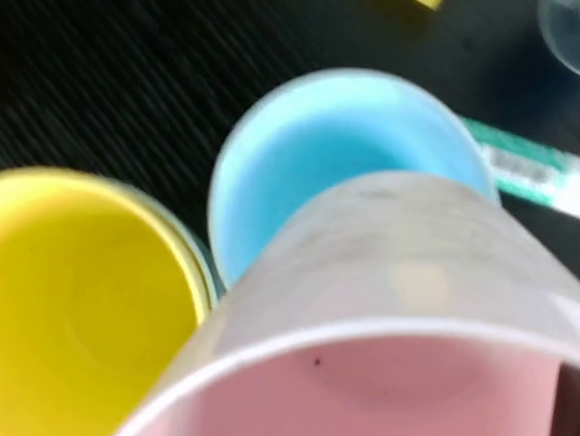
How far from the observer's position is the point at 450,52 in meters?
0.28

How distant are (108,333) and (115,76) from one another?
95 mm

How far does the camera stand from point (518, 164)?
0.27m

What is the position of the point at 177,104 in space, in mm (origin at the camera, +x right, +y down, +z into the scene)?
(-42, -43, 282)

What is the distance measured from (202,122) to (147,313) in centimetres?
7.4

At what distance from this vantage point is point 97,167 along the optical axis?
0.926ft

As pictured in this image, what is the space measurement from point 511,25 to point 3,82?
0.19 m

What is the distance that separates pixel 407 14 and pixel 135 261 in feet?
0.45

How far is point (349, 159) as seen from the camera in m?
0.26

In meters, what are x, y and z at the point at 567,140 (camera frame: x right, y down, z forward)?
(0.104, -0.029, 0.279)

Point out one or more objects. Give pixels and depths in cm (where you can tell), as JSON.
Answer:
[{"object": "tube", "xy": [539, 175], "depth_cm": 27.1}, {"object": "pink cup", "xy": [397, 370]}, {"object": "light blue cup", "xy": [335, 165], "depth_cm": 26.5}]

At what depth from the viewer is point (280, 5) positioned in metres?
0.28

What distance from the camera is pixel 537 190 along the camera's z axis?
0.891 ft

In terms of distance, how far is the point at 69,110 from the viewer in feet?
0.93

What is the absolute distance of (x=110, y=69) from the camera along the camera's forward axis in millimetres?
283
